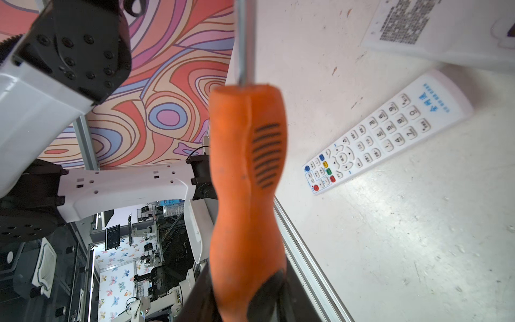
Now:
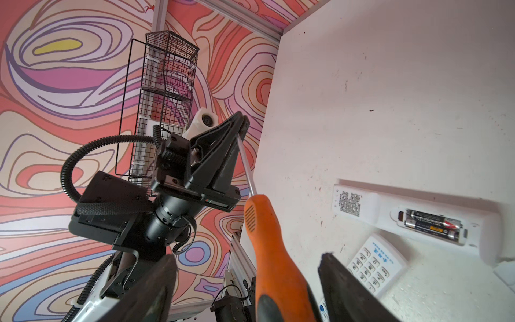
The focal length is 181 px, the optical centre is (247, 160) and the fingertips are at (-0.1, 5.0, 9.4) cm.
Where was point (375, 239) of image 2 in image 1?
[432, 77]
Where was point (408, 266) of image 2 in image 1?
[473, 114]
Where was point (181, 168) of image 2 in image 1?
out of view
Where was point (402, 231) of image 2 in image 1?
[499, 56]
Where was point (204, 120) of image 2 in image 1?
out of view
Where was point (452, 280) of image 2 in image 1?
out of view
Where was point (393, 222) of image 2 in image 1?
[490, 42]
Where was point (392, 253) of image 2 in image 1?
[454, 96]
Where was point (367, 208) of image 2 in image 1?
[440, 24]
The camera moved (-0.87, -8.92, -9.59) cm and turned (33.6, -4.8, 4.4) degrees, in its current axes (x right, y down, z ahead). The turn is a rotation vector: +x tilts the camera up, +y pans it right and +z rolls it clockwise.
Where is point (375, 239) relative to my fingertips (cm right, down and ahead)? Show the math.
Same point in image 1: (432, 77)
Lens distortion: small, but non-square pixels can throw off triangulation
Estimated depth ≈ 25.5 cm
Right of the camera ≈ 18.1 cm
Down from the camera ≈ 10.4 cm
Offset = (right, down, depth) - fingertips = (18.1, 10.4, 25.5) - (-0.1, 5.0, 9.4) = (18.2, 5.4, 16.1) cm
Between the fingers? no
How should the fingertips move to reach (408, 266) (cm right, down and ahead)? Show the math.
Same point in image 1: (473, 114)
Lens distortion: small
Without the rotation = (473, 114) rotated by (-33.6, 4.8, -4.4) degrees = (514, 204)
Disparity in x = 514 - 408 = 106 px
Pixels from centre = 514 - 247 = 267 px
Depth = (focal length · move right - pixels from centre · move ahead) / disparity = (181 · (-0.87) - 267 · (-9.59)) / 106 = (-157.47 - (-2560.53)) / 106 = 2403.06 / 106 = 22.7 cm
Right of the camera ≈ 20.3 cm
Down from the camera ≈ 12.5 cm
Offset = (right, down, depth) - fingertips = (20.3, 12.5, 22.7) - (-0.1, 5.0, 9.4) = (20.4, 7.5, 13.3) cm
Between the fingers? no
